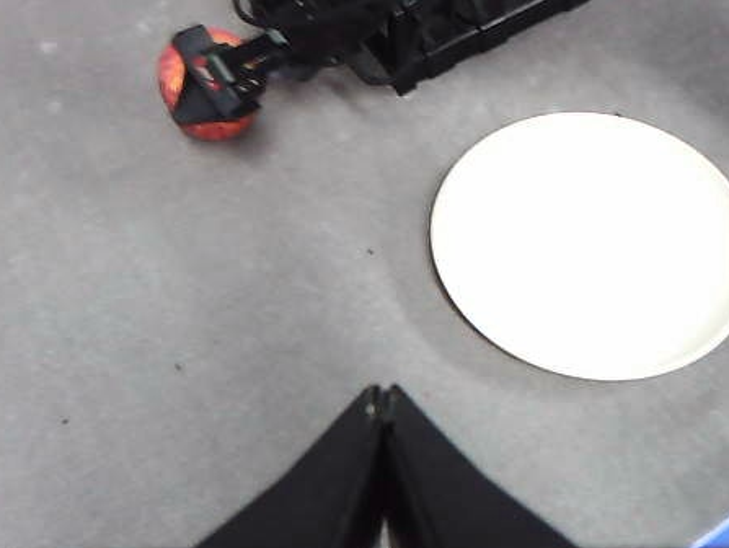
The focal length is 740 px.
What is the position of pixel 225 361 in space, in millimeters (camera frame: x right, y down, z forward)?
(-88, 55, 472)

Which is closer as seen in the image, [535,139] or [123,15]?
[535,139]

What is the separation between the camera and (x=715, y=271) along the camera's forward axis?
457 millimetres

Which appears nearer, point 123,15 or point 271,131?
point 271,131

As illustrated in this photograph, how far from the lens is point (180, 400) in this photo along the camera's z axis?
46.2 cm

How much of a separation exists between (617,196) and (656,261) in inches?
2.14

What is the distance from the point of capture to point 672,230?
47.7 cm

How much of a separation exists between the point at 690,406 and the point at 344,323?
0.698ft

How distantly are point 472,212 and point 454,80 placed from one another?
13.5 cm

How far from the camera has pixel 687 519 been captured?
15.73 inches

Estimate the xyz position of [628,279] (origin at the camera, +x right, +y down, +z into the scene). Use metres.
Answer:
(0.166, 0.004, 0.464)

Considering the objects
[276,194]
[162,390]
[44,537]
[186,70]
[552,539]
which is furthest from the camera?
[276,194]

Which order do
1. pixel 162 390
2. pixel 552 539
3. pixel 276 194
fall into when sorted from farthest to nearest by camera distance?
1. pixel 276 194
2. pixel 162 390
3. pixel 552 539

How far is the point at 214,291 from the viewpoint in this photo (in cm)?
49.8

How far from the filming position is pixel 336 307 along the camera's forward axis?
485 mm

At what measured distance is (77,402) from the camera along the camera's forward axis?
46.7 centimetres

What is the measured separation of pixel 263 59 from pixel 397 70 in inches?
4.64

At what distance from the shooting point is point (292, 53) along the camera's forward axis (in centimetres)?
47.7

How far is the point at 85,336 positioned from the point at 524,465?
0.947 feet

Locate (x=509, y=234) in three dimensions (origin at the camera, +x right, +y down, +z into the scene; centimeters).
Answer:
(9.6, -2.7, 48.7)

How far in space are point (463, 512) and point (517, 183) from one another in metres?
0.438

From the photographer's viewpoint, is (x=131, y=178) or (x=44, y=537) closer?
(x=44, y=537)

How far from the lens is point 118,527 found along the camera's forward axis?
0.427 m
